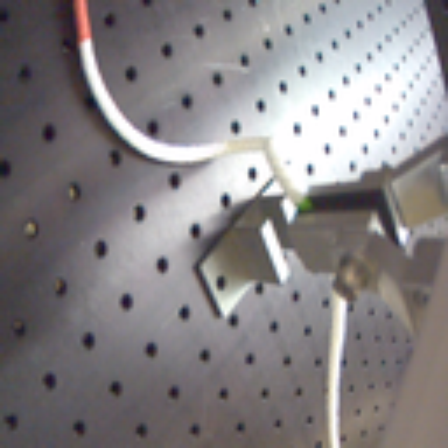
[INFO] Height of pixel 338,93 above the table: 0.000 metres.
